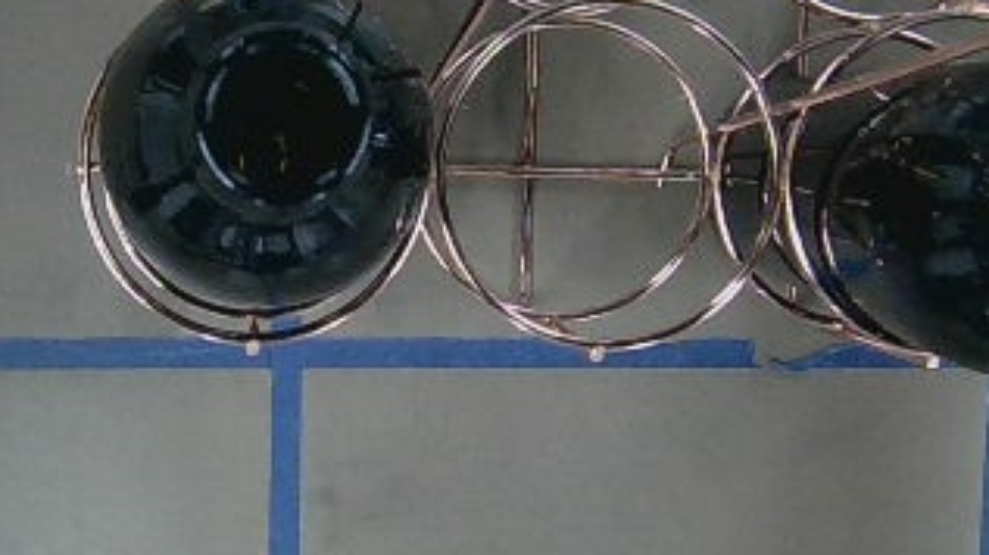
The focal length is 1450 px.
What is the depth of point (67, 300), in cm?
46.5
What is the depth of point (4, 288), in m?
0.464
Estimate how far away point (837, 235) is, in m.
0.348
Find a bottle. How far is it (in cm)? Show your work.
Position in the image: (263, 110)
Edge pixels: (116, 213), (409, 67)
Size in pixels = √((409 - 116)² + (213 - 67)²) = 327 px
True size ≈ 6.8 cm
Depth = focal length · true size / size in pixels = 1450 · 6.8 / 327 = 30.2 cm
